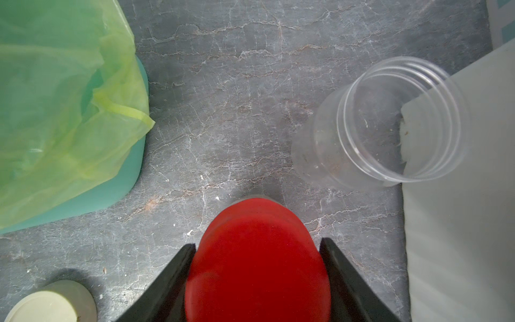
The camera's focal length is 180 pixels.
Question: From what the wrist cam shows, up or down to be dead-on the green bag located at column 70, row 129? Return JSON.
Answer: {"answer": "up"}

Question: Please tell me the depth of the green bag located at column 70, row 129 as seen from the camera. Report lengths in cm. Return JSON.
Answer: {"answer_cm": 10.2}

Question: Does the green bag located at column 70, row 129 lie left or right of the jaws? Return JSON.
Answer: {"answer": "left"}

